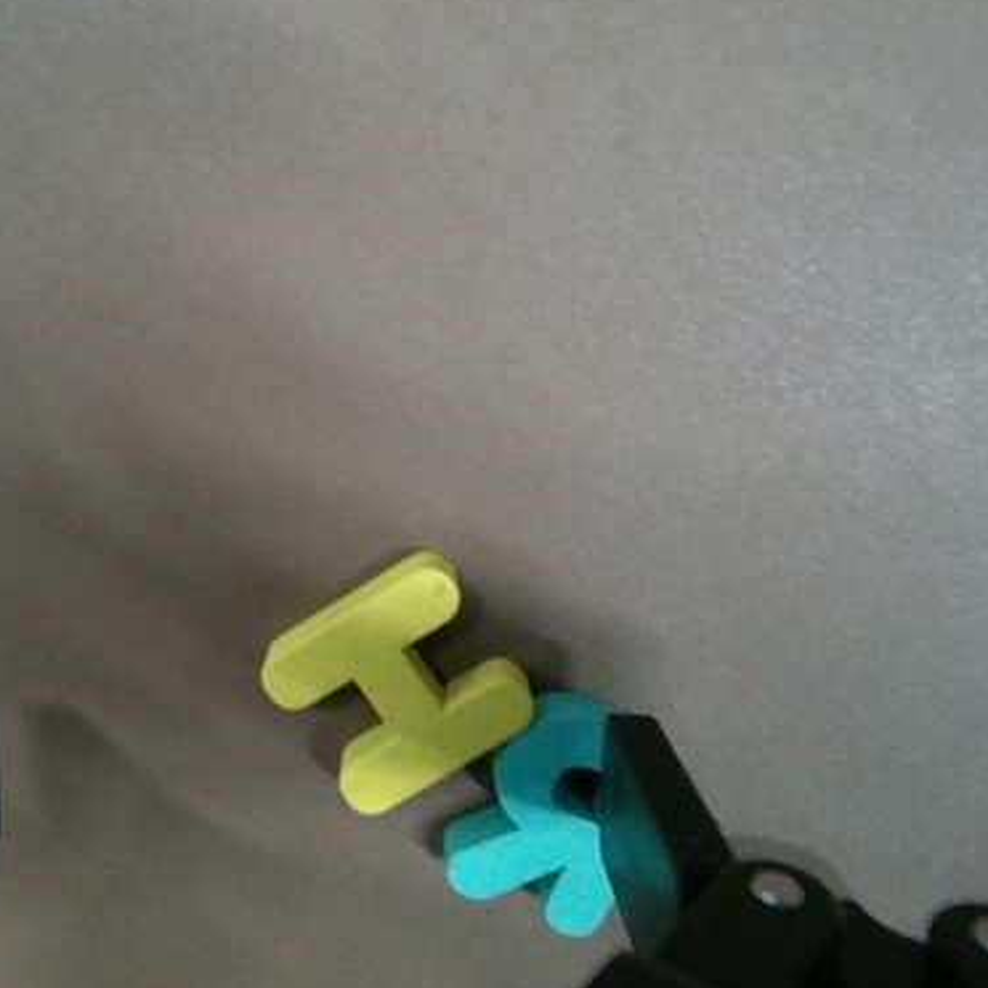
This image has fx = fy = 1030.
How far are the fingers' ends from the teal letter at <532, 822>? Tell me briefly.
3.7 cm away.
